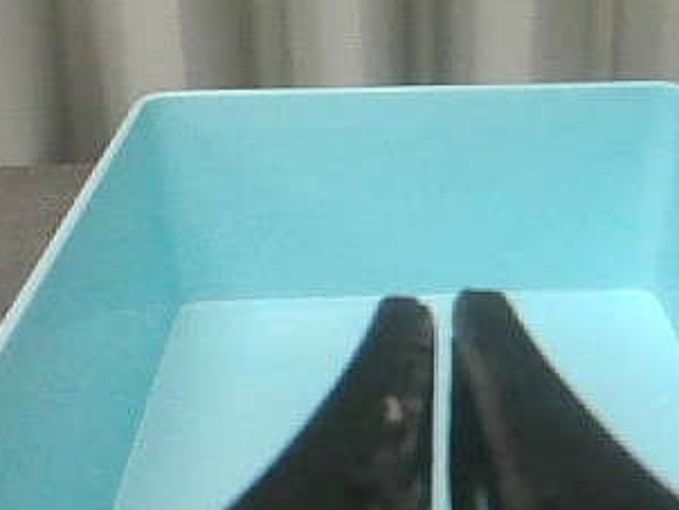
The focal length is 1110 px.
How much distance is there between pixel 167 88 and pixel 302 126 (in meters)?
0.21

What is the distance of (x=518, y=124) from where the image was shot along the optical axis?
47.8cm

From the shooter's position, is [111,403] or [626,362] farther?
[626,362]

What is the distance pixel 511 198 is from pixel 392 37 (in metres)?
0.21

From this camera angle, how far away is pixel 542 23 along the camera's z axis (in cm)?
65.5

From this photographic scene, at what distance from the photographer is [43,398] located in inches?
13.26

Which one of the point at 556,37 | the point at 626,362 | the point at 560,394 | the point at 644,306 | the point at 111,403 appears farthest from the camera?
the point at 556,37

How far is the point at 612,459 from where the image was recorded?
3.15 inches

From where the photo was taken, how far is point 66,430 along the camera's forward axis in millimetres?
354

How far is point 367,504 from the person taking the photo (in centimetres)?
7.4

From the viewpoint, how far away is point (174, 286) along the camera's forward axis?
0.51 m

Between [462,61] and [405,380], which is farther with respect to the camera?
[462,61]

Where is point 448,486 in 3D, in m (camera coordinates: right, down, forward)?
(0.010, 0.021, 0.103)

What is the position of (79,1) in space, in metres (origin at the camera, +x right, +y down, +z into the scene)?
(-0.158, -0.155, 0.677)

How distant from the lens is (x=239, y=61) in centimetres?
69.3

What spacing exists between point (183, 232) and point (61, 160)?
9.28 inches

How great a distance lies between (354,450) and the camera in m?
0.08

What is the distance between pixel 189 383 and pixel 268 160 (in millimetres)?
99

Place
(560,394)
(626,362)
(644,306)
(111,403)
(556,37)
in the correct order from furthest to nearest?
(556,37)
(644,306)
(626,362)
(111,403)
(560,394)

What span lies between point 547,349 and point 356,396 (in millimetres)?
392

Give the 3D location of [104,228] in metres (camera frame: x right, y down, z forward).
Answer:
(-0.083, -0.010, 0.405)

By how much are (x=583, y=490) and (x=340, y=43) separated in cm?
61.0

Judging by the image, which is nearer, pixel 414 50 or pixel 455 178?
pixel 455 178
